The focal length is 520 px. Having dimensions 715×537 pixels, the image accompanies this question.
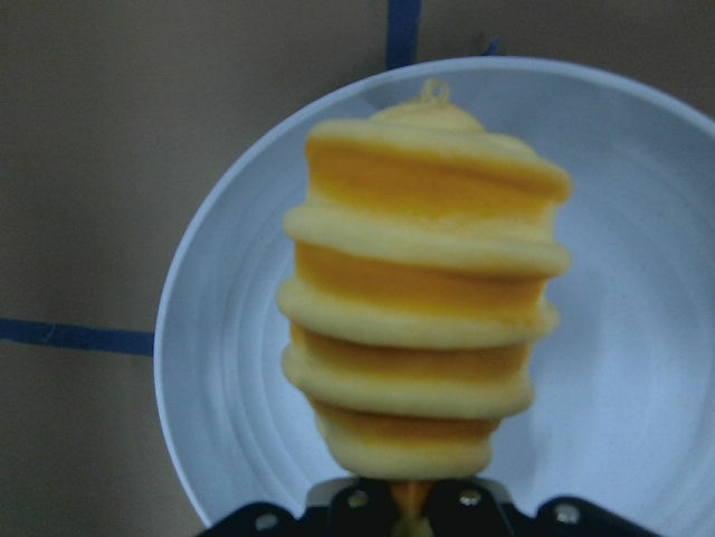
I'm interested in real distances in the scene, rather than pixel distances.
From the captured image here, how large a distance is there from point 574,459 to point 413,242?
0.125 m

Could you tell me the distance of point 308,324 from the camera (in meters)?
0.104

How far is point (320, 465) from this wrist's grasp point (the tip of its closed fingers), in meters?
0.040

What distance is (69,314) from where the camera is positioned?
0.671 feet

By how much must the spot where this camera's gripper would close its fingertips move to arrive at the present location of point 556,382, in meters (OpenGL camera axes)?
(0.053, 0.020, -0.011)

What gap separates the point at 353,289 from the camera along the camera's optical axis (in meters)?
0.099

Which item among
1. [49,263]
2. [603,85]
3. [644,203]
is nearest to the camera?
[603,85]

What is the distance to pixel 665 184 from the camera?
146mm

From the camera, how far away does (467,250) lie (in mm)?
96

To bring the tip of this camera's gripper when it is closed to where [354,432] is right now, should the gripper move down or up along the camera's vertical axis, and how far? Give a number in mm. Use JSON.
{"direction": "up", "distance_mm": 24}

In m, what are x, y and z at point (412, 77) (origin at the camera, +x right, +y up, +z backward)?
(0.013, 0.047, -0.127)

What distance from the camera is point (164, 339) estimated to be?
0.164 metres

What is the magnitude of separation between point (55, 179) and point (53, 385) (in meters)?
0.086

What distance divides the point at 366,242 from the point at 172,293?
0.088 m

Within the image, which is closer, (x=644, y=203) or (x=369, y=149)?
(x=369, y=149)

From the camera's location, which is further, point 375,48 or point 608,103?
point 375,48

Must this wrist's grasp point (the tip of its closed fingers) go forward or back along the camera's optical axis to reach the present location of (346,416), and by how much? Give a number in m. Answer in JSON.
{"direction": "back", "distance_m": 0.052}

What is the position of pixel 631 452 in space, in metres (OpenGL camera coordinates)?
(0.091, -0.061, -0.172)

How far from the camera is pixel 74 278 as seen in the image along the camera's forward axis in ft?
0.656

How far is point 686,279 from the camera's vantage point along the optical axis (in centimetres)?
15.6

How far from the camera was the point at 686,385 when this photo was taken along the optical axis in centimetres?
16.3

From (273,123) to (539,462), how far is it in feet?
0.480

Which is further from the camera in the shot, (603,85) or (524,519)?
(603,85)

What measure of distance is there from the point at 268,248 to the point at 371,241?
0.257 ft

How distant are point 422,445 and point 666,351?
0.100m

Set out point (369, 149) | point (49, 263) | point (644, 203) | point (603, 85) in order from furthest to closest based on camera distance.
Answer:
point (49, 263) → point (644, 203) → point (603, 85) → point (369, 149)

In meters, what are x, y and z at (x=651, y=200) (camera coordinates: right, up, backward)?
(0.084, 0.020, -0.150)
